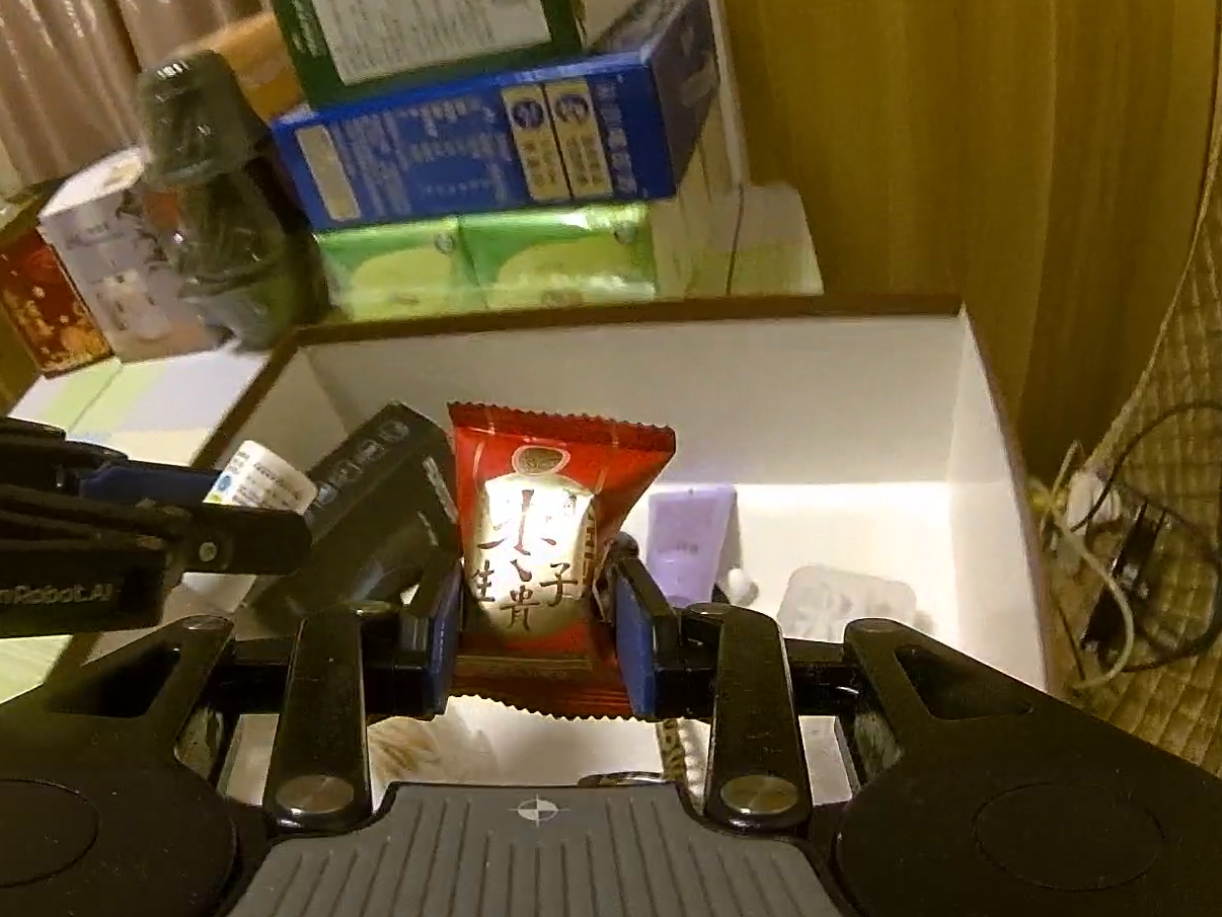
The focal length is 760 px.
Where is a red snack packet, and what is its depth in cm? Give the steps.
Pixel: (546, 486)
Edges: (531, 709), (563, 415)
Span in pixels = √((563 − 531)² + (709 − 415)²) = 296 px
Physical span ≈ 5.5 cm
Depth = focal length × physical span / span in pixels = 760 × 5.5 / 296 = 14.1 cm
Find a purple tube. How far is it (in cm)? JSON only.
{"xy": [692, 523], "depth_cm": 34.1}
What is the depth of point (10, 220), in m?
1.175
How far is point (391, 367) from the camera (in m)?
0.387
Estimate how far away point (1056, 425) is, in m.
0.736
